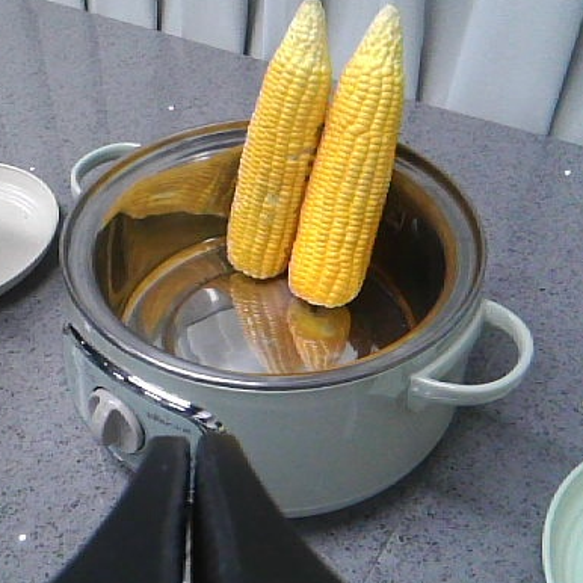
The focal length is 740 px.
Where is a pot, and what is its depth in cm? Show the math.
Pixel: (337, 396)
Edge pixels: (68, 290), (530, 357)
Size in the image = √((530 − 68)² + (357 − 290)²) = 467 px
Real size ≈ 23.3 cm
Distance from the camera = focal length × real size ÷ size in the image = 740 × 23.3 ÷ 467 = 36.9 cm
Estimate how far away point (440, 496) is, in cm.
44.4
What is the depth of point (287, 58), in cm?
42.6
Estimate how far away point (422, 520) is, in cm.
43.3
